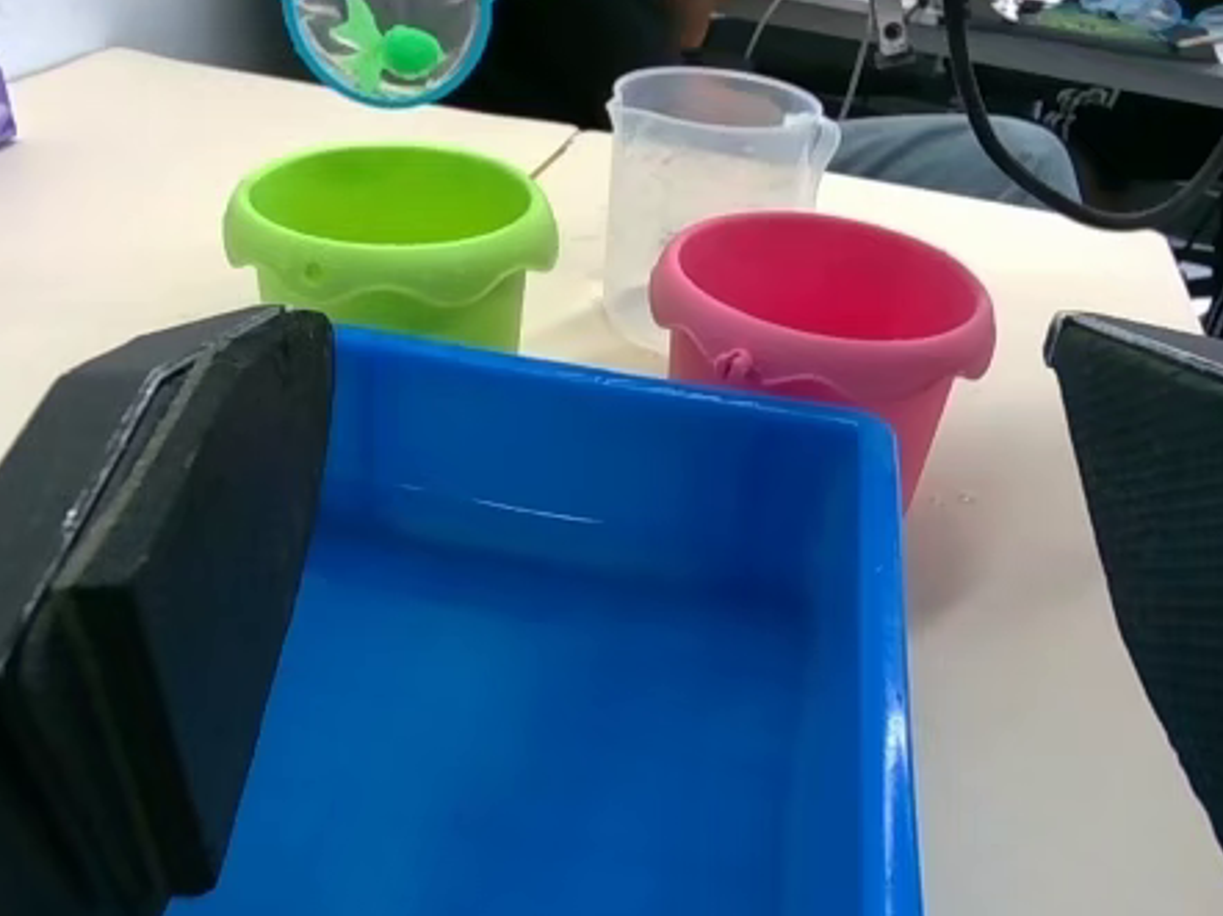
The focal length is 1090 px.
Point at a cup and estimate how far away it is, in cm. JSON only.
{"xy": [350, 208], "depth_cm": 38.8}
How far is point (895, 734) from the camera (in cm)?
20.0
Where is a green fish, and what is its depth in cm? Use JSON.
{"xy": [405, 53], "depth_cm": 38.3}
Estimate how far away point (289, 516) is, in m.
0.084
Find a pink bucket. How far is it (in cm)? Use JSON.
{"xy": [806, 305], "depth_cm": 38.2}
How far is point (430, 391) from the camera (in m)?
0.313
